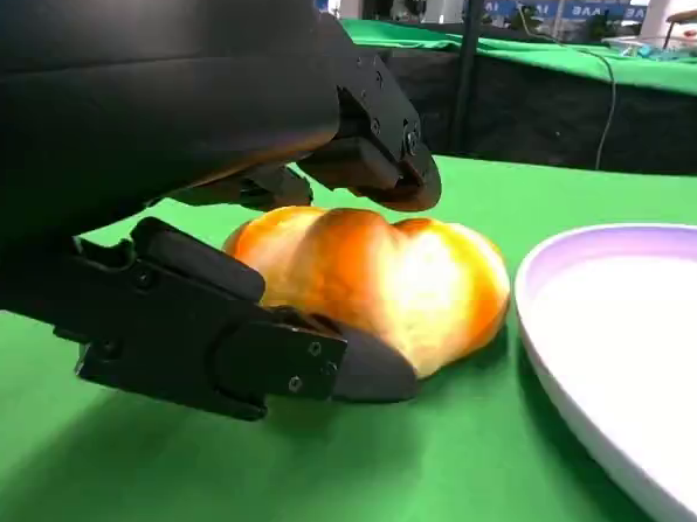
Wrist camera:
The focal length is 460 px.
Point [159, 321] has a depth from the camera of 8.2 cm.
Relative to the camera, point [74, 457] sits at a depth of 12.2 cm.
Relative to the camera, point [255, 473] sits at a depth of 12.0 cm.
Point [415, 87] is at a depth of 78.6 cm.
In the depth comparison of point [630, 283] and point [460, 507], the closer one is point [460, 507].
The estimated depth of point [515, 409] from the camera is 14.4 cm.
